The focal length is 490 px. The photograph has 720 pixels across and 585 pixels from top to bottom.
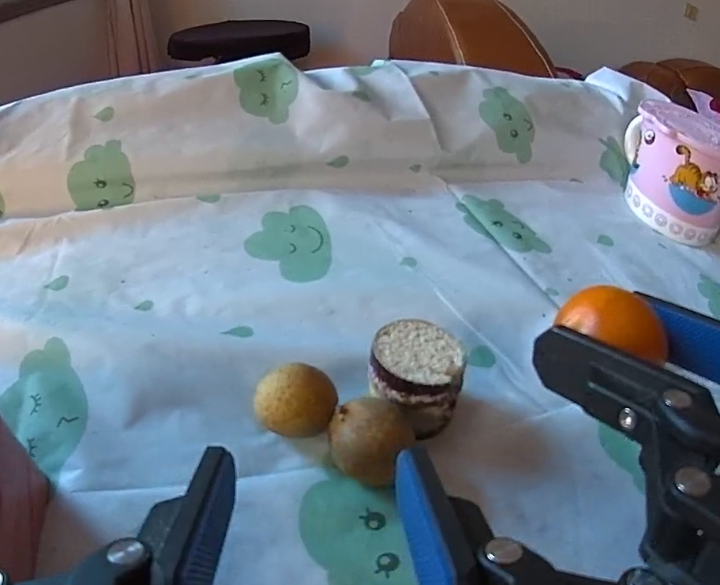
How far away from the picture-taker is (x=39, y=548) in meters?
0.11

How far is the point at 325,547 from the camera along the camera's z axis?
0.13 metres

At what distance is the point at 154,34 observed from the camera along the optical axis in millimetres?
2030

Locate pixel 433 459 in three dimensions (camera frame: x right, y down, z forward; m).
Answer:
(0.026, 0.056, 0.156)

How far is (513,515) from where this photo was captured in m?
0.14

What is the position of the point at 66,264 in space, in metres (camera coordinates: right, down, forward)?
(-0.153, -0.018, 0.220)

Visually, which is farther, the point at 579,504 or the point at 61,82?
the point at 61,82

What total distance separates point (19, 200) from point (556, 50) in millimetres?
2554

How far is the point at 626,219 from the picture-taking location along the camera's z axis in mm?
314

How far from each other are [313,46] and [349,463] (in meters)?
2.40

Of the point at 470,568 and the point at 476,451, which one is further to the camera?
the point at 476,451

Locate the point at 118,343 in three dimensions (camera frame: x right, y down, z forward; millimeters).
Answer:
(-99, 20, 180)

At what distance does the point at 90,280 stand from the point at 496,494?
8.03 inches

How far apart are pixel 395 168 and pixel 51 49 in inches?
71.20

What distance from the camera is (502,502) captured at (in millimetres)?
144

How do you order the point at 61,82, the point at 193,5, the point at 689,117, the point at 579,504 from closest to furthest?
1. the point at 579,504
2. the point at 689,117
3. the point at 61,82
4. the point at 193,5

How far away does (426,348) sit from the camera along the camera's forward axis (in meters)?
0.16

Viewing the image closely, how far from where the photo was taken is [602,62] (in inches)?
84.16

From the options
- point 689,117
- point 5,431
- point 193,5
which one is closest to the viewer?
point 5,431

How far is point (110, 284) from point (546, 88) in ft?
1.18

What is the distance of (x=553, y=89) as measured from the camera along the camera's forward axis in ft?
1.19

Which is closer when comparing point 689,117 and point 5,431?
point 5,431

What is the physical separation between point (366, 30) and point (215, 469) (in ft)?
7.90
